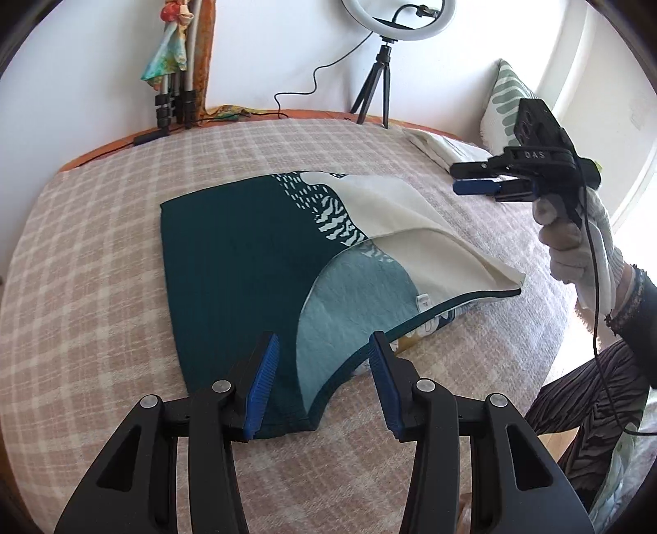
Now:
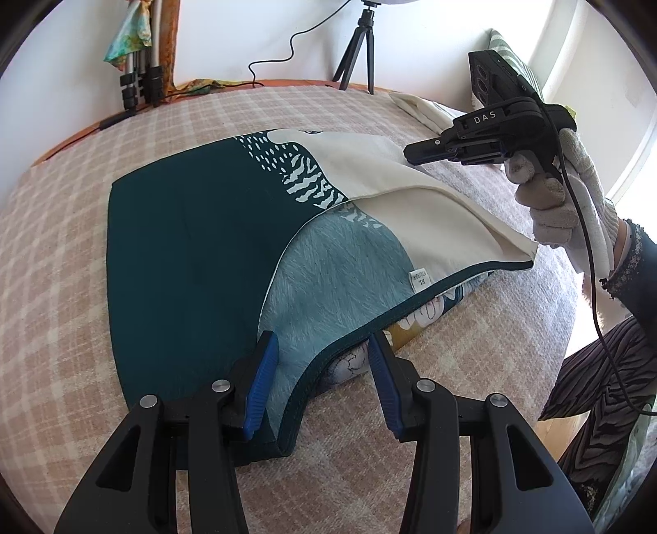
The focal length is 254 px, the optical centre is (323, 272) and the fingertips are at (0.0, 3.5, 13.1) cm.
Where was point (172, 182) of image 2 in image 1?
[221, 211]
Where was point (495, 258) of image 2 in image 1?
[488, 287]
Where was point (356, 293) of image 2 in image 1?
[375, 310]
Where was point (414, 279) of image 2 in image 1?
[419, 302]
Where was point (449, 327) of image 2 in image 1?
[442, 342]
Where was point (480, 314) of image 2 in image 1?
[468, 332]
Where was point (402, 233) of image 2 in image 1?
[410, 266]
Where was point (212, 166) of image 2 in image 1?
[257, 201]
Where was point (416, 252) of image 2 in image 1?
[420, 281]
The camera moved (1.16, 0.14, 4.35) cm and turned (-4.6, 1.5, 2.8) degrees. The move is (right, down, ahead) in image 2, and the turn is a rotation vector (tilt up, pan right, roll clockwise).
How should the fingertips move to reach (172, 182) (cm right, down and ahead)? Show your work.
Match in image 1: (221, 211)
Lens distortion: too large to triangulate
Depth ≈ 15.1 cm
Right of the camera ≈ -10.9 cm
Down from the camera ≈ -6.5 cm
From the fingertips = (right, down, depth) - fingertips = (-10.9, -6.5, 15.1) - (0.0, 3.5, 13.1) = (-10.9, -10.0, 2.0) cm
Is that point where the fingertips would close? no
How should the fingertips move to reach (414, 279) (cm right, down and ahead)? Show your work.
Match in image 1: (419, 302)
Lens distortion: small
With the camera's turn undone = (419, 302) rotated by (4.6, -1.5, -2.8) degrees = (412, 277)
Shift in x = 412 - 414 = -2 px, too small to triangulate
Depth ≈ 13.9 cm
Right of the camera ≈ 5.2 cm
Down from the camera ≈ 0.4 cm
From the fingertips = (right, down, depth) - fingertips = (5.2, 0.4, 13.9) - (0.0, 3.5, 13.1) = (5.2, -3.1, 0.8) cm
Is that point where the fingertips would close? no
